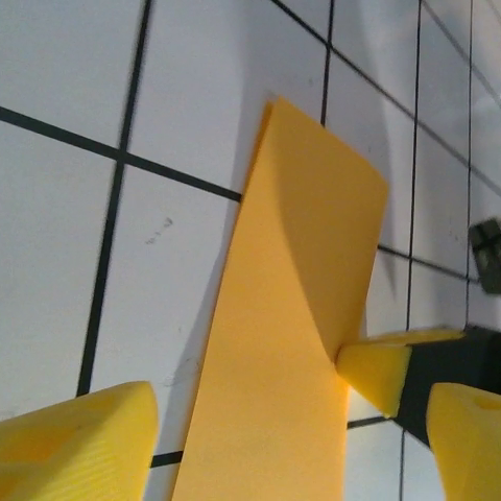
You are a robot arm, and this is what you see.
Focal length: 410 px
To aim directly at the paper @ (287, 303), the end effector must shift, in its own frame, down.
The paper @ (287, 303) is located 9.6 centimetres from the end effector's fingertips.
